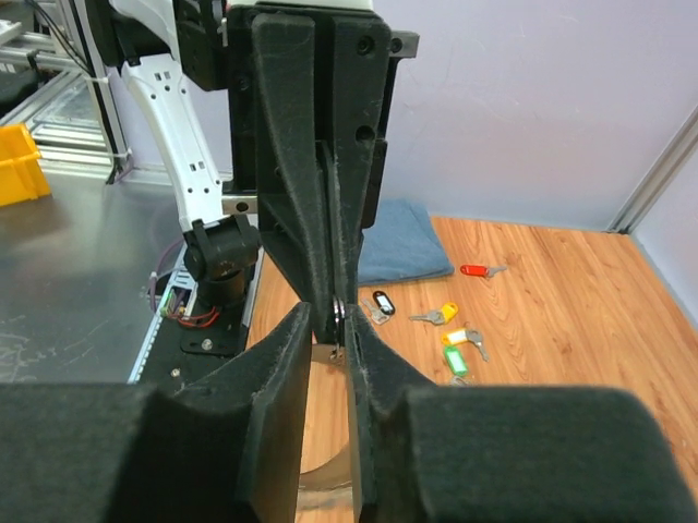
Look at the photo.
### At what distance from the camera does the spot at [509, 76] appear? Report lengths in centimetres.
69.1 centimetres.

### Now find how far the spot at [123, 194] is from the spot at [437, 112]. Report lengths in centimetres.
57.3 centimetres.

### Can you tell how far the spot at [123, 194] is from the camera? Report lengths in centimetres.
75.1 centimetres.

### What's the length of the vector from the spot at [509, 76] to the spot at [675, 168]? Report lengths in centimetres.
37.7 centimetres.

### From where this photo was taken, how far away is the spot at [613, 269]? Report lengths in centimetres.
77.1 centimetres.

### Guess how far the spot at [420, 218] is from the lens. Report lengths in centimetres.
76.9 centimetres.

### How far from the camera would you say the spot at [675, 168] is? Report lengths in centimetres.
77.9 centimetres.

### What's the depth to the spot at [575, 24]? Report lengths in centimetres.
63.7 centimetres.

